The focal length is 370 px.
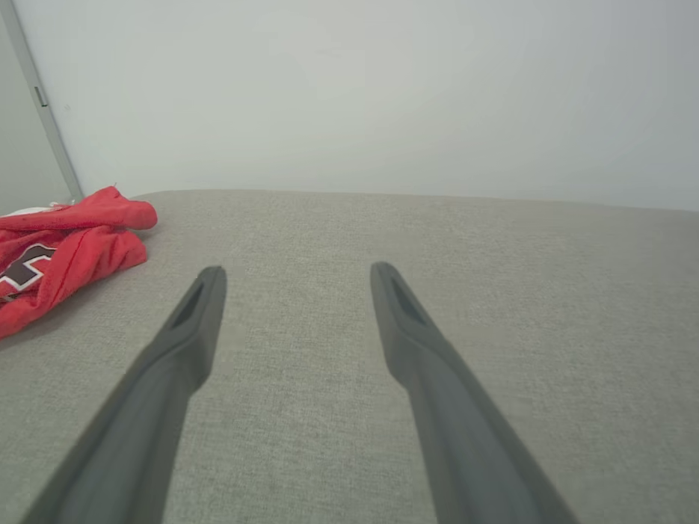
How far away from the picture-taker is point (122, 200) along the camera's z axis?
36.3 cm

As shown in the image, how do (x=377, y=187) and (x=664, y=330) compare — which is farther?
(x=377, y=187)

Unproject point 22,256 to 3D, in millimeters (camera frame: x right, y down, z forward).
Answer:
(-253, -4, 255)

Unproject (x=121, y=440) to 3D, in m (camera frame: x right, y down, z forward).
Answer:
(-0.037, 0.029, 0.057)

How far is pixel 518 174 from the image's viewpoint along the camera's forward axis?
2.149 feet

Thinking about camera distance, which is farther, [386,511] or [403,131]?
[403,131]

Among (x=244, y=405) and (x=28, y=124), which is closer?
(x=244, y=405)

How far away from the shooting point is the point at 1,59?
20.91 inches

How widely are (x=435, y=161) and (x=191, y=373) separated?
24.95 inches

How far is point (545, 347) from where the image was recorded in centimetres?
25.9

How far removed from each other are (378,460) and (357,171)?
54.6cm

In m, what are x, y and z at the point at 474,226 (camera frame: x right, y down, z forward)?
(0.133, -0.039, 0.405)

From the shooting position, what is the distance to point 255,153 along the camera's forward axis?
666mm

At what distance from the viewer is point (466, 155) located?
64.1 centimetres

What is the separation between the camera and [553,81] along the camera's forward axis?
1.869ft

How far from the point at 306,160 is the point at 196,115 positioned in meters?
0.218

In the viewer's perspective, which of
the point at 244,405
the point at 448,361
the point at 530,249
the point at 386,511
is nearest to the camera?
the point at 448,361

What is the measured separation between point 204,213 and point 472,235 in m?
0.306

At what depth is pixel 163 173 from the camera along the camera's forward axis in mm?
702

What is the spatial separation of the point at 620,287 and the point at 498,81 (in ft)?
1.305

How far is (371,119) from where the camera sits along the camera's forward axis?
0.618 m

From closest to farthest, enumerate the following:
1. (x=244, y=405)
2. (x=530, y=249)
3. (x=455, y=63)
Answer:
(x=244, y=405) < (x=530, y=249) < (x=455, y=63)

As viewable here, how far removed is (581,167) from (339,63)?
0.442 metres
